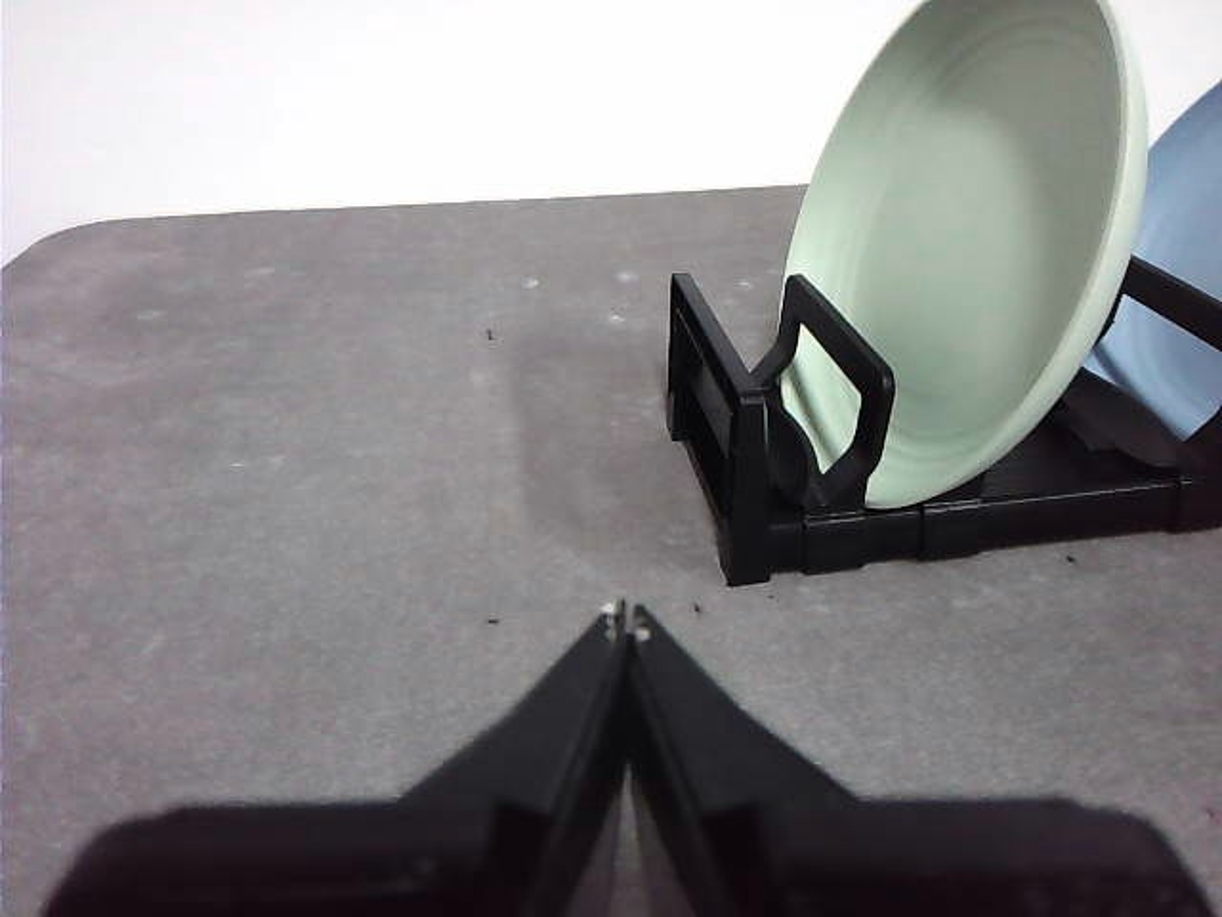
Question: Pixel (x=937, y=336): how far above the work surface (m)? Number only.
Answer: 0.069

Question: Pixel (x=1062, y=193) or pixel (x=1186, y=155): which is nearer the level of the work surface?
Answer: pixel (x=1186, y=155)

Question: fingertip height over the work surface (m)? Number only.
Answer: 0.118

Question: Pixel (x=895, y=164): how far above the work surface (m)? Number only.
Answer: 0.114

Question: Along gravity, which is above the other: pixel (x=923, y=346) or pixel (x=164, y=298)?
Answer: pixel (x=923, y=346)

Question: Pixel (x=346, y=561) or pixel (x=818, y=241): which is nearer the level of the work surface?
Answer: pixel (x=346, y=561)

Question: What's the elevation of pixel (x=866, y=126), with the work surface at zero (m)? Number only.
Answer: 0.127

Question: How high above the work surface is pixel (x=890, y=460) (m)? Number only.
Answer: 0.035

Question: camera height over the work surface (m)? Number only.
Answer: 0.212

